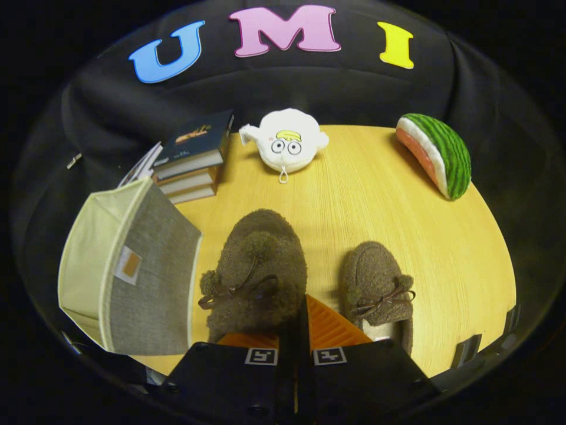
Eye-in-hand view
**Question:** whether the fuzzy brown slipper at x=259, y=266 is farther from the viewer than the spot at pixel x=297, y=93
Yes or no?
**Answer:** no

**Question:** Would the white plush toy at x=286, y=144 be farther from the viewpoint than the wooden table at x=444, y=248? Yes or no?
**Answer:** yes

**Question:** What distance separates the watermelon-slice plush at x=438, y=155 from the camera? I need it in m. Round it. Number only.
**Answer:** 0.28

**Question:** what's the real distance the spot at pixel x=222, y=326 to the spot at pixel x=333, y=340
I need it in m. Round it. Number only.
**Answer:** 0.07

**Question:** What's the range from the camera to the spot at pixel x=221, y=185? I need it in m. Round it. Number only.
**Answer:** 0.45

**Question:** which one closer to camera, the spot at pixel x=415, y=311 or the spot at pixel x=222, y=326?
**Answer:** spot at pixel x=222, y=326

